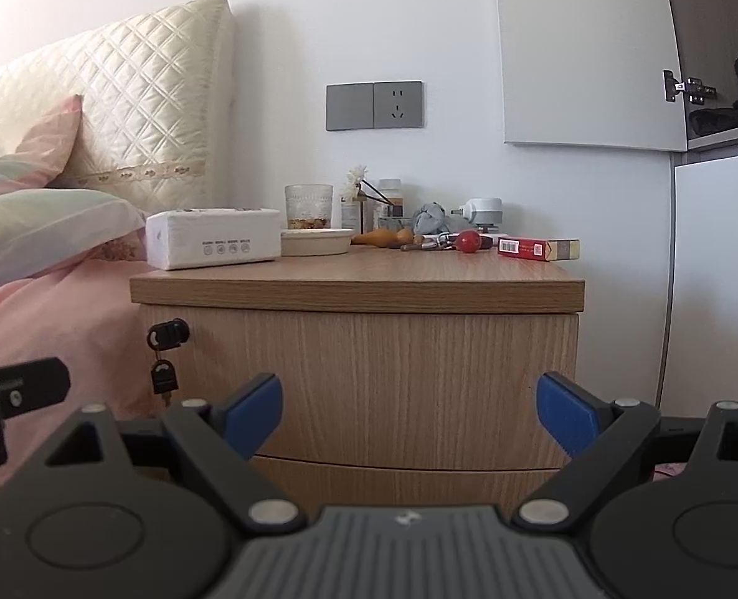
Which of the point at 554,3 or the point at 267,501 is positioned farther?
the point at 554,3

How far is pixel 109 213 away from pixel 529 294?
1.670 ft

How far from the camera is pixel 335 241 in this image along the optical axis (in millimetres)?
583

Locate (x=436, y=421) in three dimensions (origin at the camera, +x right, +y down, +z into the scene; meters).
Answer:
(0.055, 0.101, 0.373)

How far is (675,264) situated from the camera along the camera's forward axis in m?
0.71

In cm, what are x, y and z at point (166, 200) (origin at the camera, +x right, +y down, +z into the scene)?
(-34.0, -15.8, 70.8)

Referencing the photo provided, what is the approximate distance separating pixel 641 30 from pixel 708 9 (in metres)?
0.18

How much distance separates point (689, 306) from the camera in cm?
65.7

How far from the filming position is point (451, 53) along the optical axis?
0.72 m

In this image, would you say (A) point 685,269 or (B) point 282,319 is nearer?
(B) point 282,319

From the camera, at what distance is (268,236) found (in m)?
0.50

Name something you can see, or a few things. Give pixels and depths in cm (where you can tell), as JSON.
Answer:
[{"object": "shallow cream dish", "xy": [316, 241], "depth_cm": 56.6}, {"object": "red box", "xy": [537, 247], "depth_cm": 45.7}, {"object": "red ball", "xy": [470, 241], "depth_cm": 56.2}, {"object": "white tissue pack", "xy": [214, 238], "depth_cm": 45.5}, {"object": "tabletop", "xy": [358, 280], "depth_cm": 35.6}, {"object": "glass cup", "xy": [309, 205]}]

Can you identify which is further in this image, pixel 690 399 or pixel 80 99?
pixel 80 99

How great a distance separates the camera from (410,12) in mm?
718

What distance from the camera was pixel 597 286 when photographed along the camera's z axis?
76.0cm

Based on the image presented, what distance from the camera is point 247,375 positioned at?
15.67 inches

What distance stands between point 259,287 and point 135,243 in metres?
0.32

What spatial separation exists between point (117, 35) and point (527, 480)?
3.179 ft
